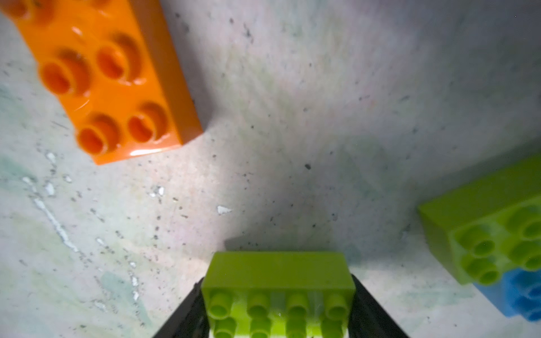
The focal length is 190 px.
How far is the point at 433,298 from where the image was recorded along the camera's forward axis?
11.1cm

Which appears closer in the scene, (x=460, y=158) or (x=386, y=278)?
(x=460, y=158)

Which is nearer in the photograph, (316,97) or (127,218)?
(316,97)

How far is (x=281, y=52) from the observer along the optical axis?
0.067 m

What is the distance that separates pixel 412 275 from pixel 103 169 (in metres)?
0.163

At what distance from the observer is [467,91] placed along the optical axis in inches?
2.77

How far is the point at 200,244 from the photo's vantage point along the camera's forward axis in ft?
0.326

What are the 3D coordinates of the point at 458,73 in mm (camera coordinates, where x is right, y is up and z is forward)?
(67, 34, 68)

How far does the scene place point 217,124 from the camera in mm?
77

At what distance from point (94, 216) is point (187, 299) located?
0.207 feet

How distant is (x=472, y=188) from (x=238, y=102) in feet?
0.342

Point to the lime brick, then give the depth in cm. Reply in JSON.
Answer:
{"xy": [278, 271], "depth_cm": 8.2}

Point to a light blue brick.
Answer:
(521, 295)

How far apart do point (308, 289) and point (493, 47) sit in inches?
4.12

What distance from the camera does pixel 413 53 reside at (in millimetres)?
66

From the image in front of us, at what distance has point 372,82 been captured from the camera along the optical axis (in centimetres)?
7.0

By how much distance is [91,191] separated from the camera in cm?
8.9

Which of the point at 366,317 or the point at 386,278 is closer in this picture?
the point at 366,317

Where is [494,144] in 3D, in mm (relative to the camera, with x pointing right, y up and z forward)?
(90, 11, 78)
